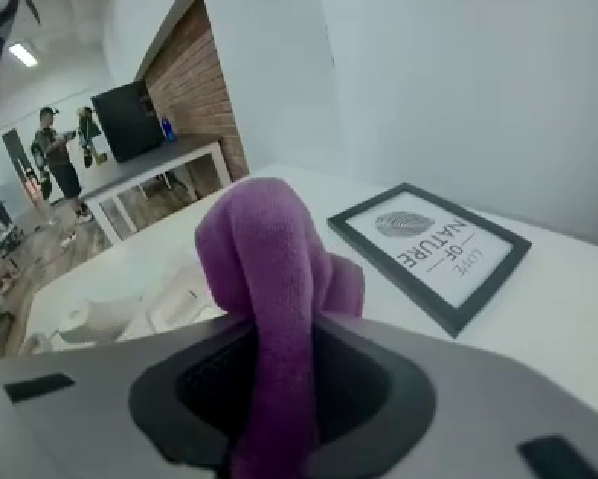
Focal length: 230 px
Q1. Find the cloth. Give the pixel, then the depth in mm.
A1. [267, 253], 92 mm

